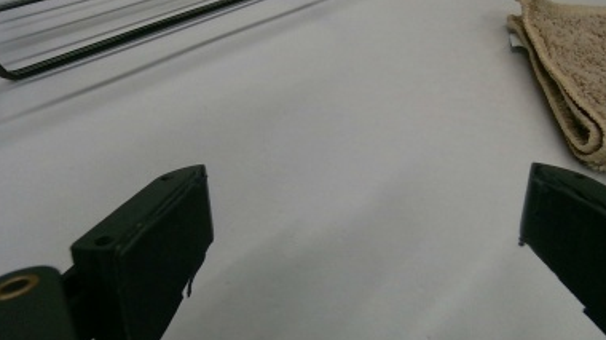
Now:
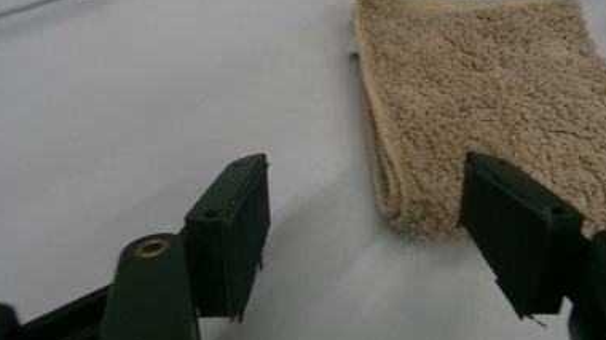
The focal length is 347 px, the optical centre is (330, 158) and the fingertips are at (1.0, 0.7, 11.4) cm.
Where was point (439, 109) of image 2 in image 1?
out of view
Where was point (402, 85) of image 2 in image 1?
[570, 65]
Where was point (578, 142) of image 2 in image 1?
out of view
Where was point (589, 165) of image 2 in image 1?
out of view
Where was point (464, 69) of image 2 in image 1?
out of view
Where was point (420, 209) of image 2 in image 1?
out of view
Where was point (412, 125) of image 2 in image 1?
[594, 88]
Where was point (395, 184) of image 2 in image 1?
[593, 125]
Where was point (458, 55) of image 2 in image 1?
out of view
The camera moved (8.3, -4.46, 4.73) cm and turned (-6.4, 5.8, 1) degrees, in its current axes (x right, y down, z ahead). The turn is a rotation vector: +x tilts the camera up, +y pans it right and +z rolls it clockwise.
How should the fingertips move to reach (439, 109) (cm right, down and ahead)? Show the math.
In image 1: out of view, so can't triangulate
Depth by eye ≈ 14.3 cm
Right of the camera = (x − centre x) × depth / focal length = (439 − 330) × 14.3 / 347 = 4.5 cm
Down from the camera = (y − centre y) × depth / focal length = (109 − 158) × 14.3 / 347 = -2.0 cm
From the fingertips = (right, down, depth) − fingertips = (4.5, -2.0, 14.3) − (1.0, 0.7, 11.4) = (3.5, -2.7, 2.9) cm
Would closing now pinch that exact spot? no
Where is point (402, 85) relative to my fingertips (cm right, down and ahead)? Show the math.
In image 1: (570, 65)
Lens distortion: small
Without the rotation = (570, 65) rotated by (6.4, -5.8, -1) degrees = (527, 25)
Disparity in x = 527 − 402 = 125 px
Pixels from centre = 527 − 330 = 197 px
Depth = (focal length × move right − pixels from centre × move ahead) / disparity = (347 × 8.3 − 197 × 4.73) / 125 = (2880.1 − 931.81) / 125 = 1948.29 / 125 = 15.6 cm
Right of the camera = (x − centre x) × depth / focal length = (402 − 330) × 15.6 / 347 = 3.2 cm
Down from the camera = (y − centre y) × depth / focal length = (85 − 158) × 15.6 / 347 = -3.3 cm
From the fingertips = (right, down, depth) − fingertips = (3.2, -3.3, 15.6) − (1.0, 0.7, 11.4) = (2.2, -4.0, 4.2) cm
Would closing now pinch that exact spot? no
